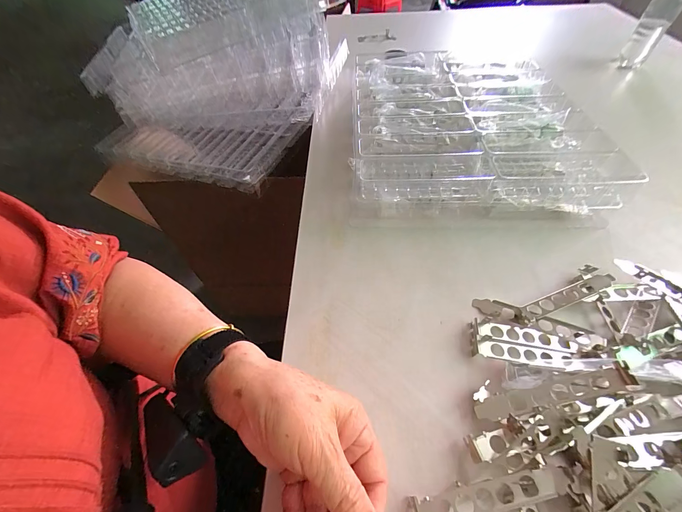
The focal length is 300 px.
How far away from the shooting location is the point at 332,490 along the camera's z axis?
0.18 m

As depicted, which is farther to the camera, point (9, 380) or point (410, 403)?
point (410, 403)

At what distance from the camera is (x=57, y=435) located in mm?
161

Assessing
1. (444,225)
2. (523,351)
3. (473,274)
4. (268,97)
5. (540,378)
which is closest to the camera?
(540,378)

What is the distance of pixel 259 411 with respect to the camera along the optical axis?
0.20 m

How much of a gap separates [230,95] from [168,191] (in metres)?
0.24

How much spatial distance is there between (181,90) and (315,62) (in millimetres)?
265

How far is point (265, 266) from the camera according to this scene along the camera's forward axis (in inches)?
30.81

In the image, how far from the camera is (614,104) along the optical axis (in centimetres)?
66.9

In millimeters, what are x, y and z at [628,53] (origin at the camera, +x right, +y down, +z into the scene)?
(607, -426, 623)

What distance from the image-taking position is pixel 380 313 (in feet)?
1.06

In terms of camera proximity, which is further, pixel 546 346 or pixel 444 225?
pixel 444 225

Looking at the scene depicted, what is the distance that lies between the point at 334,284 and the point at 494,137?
317 mm

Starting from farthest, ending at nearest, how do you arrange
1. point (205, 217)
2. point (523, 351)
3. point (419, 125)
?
1. point (205, 217)
2. point (419, 125)
3. point (523, 351)

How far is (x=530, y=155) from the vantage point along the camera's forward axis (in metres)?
0.40

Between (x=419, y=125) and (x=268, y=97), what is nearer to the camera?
(x=419, y=125)

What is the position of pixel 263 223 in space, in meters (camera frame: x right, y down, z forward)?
(-0.179, -0.074, 0.682)

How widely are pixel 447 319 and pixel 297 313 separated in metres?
0.16

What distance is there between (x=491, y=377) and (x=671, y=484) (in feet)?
0.38

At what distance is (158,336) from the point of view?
249 mm

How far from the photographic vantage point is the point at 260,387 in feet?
0.67

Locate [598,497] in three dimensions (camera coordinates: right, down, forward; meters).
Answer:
(0.179, 0.168, 0.205)

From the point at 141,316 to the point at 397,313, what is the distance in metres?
0.25
